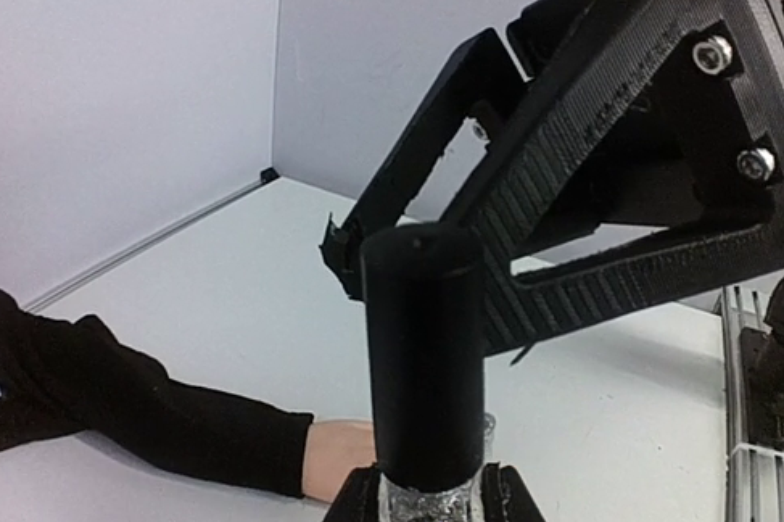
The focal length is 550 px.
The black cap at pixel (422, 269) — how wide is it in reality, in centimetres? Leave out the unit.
1.5

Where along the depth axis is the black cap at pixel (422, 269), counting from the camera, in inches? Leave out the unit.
2.6

